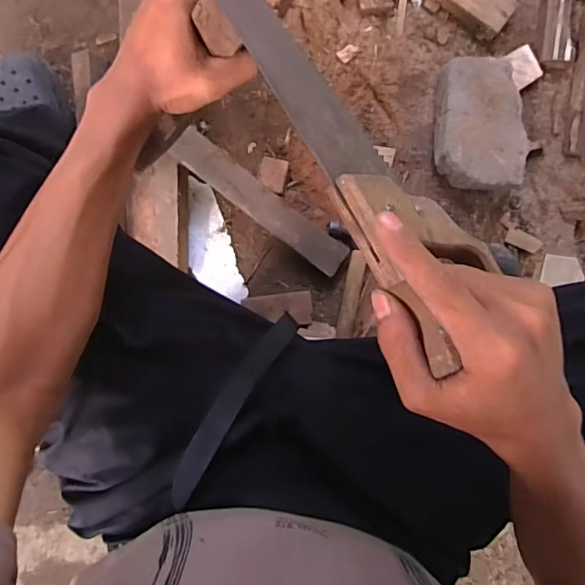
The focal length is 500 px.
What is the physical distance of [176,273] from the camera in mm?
545

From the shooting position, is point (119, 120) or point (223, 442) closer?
point (119, 120)

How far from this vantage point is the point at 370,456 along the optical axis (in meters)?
0.48

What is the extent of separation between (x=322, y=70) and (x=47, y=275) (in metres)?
0.66

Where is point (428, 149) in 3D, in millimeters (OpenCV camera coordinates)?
(233, -246, 865)

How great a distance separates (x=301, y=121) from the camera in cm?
26.6

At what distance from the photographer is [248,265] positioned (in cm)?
88.6

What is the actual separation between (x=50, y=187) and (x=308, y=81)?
199 millimetres

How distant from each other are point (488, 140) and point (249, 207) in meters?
0.39

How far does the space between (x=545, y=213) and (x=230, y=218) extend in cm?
55.0

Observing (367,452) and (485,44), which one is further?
(485,44)

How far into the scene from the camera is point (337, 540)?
393mm

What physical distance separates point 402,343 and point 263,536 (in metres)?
0.19

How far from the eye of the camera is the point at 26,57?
756 mm

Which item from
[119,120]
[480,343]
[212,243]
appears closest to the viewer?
[480,343]

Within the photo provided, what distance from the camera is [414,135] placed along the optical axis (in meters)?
0.86

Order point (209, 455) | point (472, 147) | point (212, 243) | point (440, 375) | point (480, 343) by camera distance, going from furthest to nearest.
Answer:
point (212, 243) → point (472, 147) → point (209, 455) → point (440, 375) → point (480, 343)

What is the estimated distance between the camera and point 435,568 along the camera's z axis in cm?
48.8

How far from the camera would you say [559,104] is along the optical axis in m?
0.85

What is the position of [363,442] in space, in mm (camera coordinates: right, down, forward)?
(68, 143, 479)

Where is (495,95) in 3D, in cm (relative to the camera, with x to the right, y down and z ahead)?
(31.8, -30.9, 78.9)

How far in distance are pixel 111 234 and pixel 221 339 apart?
0.20 m

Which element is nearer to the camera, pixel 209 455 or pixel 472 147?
pixel 209 455
